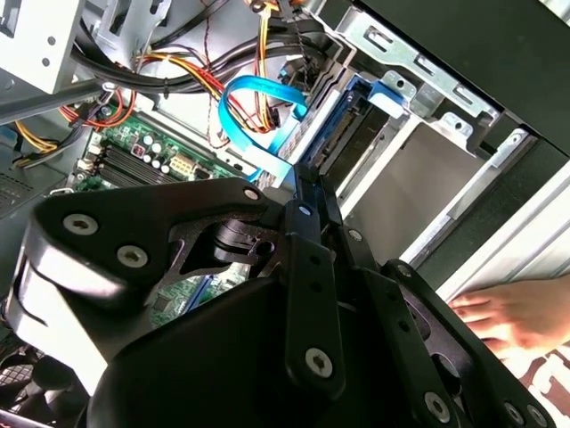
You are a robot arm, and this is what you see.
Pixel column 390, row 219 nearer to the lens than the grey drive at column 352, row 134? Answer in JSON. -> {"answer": false}
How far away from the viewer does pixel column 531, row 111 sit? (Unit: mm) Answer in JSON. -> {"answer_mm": 152}
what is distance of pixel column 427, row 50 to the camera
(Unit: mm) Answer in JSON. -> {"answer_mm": 142}
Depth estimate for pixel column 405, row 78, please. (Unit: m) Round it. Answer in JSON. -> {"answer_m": 0.16}
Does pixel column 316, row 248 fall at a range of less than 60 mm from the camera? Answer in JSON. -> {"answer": false}
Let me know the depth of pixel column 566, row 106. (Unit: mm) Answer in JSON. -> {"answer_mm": 150}
